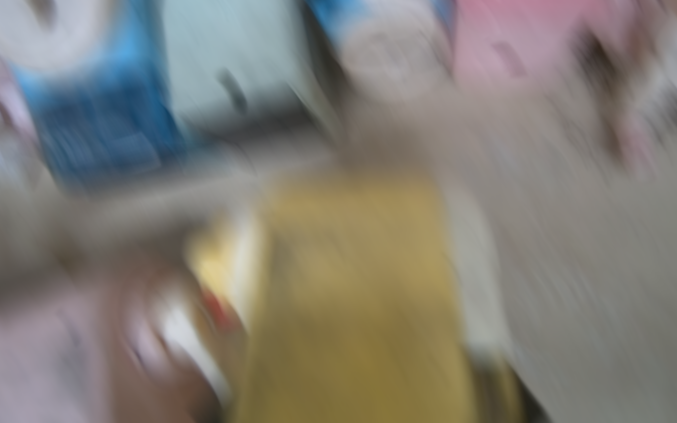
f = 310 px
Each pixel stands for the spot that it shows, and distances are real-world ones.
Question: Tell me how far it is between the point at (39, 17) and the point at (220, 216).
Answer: 3.8 in

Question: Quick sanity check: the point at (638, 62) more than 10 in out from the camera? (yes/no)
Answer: no

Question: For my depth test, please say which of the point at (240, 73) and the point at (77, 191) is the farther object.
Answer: the point at (77, 191)

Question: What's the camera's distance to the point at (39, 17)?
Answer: 4.4 in

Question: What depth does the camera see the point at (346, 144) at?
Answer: 6.3 in

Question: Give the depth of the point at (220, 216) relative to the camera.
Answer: 6.6 in

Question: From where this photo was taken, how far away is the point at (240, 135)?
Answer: 5.2 in

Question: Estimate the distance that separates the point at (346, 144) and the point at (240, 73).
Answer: 2.5 in

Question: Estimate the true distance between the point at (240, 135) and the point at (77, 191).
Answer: 4.9 in

